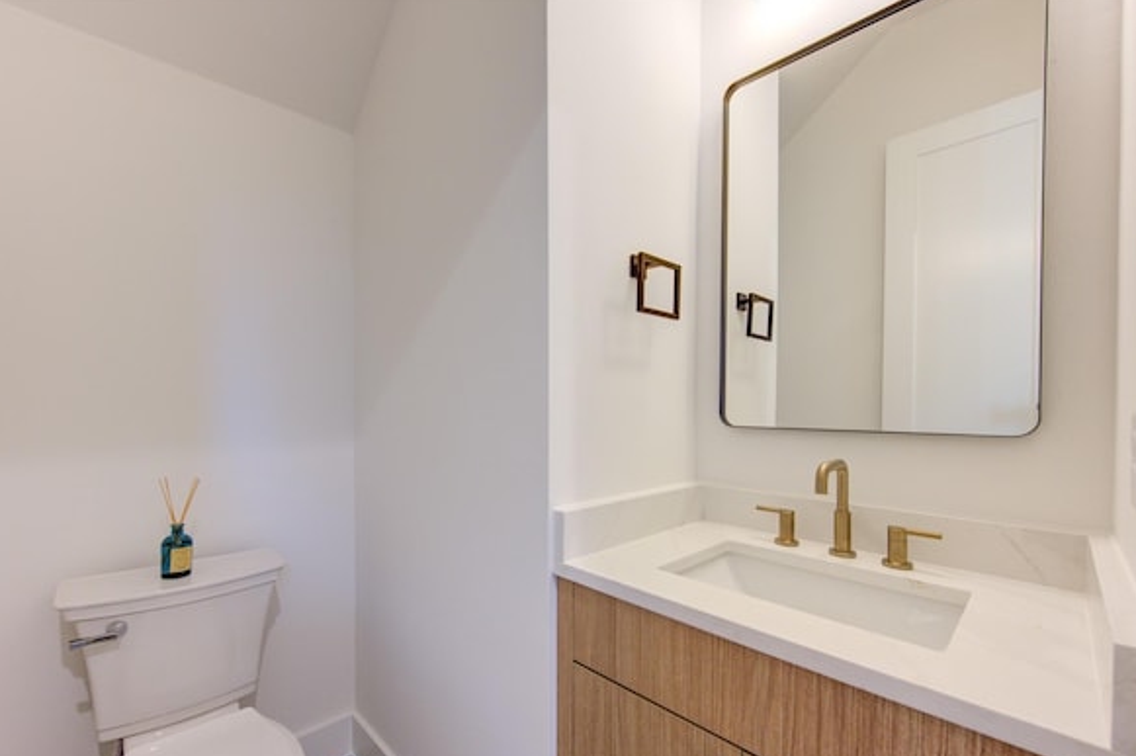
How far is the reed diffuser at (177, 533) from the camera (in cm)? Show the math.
Endpoints: (167, 479), (163, 579)
Actual size: about 25.7 cm
Size in pixels = sqrt((167 - 163)^2 + (579 - 479)^2) = 100 px
Focal length: about 510 px
Depth = focal length * actual size / size in pixels = 510 * 25.7 / 100 = 131.1 cm
